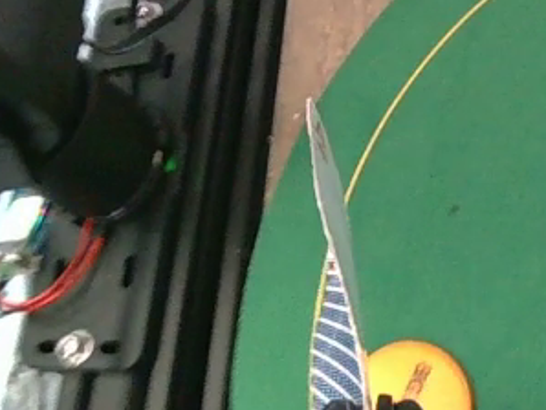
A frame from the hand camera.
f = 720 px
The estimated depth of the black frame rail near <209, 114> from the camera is 36.6 centimeters.
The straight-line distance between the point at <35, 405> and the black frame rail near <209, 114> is 15.9 centimeters.
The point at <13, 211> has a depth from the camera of 37.9 centimeters.
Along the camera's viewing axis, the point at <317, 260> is 30.9 centimeters out.
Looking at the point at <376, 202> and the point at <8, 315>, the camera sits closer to the point at <376, 202>.
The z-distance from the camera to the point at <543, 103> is 28.8 centimeters.
